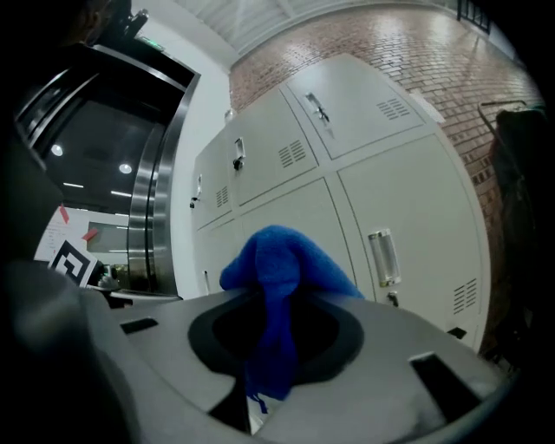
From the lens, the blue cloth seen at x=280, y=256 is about 9.1 centimeters away.
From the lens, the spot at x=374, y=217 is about 21.7 centimeters away.
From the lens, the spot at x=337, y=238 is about 25.0 centimeters away.
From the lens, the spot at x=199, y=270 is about 50.1 centimeters away.
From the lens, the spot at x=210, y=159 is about 54.3 centimeters away.
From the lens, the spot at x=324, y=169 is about 27.5 centimeters away.
